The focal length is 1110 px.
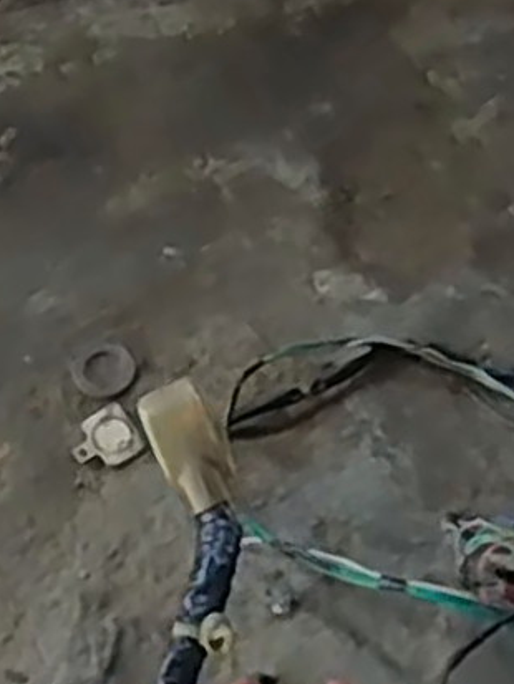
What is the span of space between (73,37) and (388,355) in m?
0.53

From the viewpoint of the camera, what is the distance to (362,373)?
0.94 metres

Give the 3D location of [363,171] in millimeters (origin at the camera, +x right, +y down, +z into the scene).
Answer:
(106, -168, 1098)

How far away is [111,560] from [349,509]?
0.18 m

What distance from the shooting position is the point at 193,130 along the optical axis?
3.665 ft

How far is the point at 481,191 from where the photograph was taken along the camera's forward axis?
1077 mm

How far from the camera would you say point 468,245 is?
1033 millimetres

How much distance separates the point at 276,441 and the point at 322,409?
48 mm

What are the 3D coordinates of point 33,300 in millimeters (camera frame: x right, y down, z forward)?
(-202, -37, 1000)

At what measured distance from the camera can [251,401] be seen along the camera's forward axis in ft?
3.07

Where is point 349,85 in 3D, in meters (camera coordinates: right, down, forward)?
(0.097, -0.268, 1.149)

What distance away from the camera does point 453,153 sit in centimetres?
111.2

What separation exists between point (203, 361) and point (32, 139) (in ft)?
1.06

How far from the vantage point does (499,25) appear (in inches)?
47.23

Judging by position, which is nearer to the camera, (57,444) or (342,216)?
(57,444)

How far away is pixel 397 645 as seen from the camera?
832 millimetres

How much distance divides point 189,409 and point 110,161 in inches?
26.61

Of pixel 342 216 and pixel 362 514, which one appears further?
pixel 342 216

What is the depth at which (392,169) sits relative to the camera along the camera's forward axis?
110.0 cm

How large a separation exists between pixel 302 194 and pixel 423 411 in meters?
0.26
